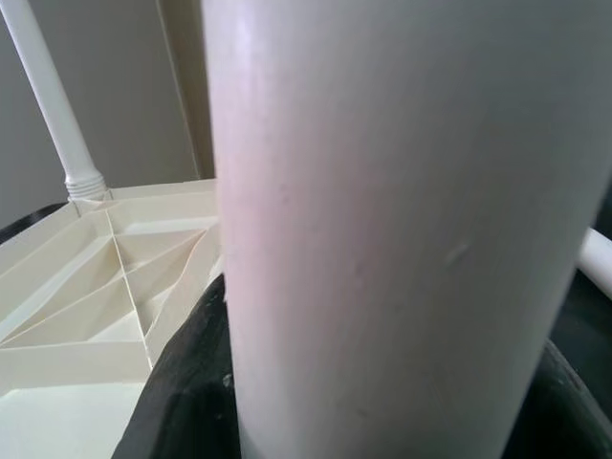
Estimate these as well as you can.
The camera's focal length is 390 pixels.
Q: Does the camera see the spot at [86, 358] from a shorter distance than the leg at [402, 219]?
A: No
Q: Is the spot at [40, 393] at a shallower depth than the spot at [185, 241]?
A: Yes
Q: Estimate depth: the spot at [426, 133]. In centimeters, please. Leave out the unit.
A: 4.3
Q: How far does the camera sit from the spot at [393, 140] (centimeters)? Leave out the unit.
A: 4.3
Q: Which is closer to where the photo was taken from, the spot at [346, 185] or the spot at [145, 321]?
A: spot at [346, 185]
